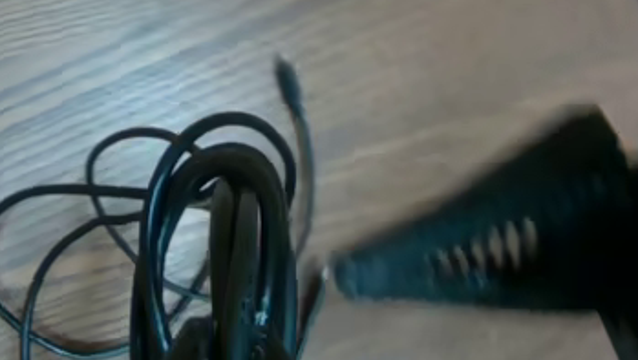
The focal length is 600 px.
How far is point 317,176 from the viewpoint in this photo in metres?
0.385

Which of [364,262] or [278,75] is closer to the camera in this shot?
[364,262]

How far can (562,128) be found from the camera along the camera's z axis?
0.518 ft

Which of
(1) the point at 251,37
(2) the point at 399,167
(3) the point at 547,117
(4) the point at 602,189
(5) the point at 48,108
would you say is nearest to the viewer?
(4) the point at 602,189

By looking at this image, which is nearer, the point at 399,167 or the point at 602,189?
the point at 602,189

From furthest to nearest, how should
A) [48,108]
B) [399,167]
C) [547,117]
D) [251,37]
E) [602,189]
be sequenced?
1. [547,117]
2. [399,167]
3. [251,37]
4. [48,108]
5. [602,189]

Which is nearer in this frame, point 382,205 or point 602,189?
point 602,189

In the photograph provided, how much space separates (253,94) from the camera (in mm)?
375

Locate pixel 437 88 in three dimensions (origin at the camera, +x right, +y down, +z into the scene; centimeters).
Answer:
(8.0, -6.4, 42.1)

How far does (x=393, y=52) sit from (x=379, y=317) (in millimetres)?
176

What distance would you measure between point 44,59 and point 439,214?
271 millimetres

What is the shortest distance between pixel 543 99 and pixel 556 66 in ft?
0.095

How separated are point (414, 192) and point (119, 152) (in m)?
0.193

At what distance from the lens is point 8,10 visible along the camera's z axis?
0.327 meters

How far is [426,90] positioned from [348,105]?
0.059 m

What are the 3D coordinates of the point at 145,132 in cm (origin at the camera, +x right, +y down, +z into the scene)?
(-10.5, -2.9, 34.9)

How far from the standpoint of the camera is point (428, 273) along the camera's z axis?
0.560ft

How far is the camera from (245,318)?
92 mm

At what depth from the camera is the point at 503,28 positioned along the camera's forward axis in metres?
0.445

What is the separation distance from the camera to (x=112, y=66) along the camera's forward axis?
1.134ft

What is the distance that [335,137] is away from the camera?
392 mm

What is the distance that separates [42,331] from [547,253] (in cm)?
27.0

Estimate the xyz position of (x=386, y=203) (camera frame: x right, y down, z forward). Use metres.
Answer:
(0.043, 0.015, 0.400)
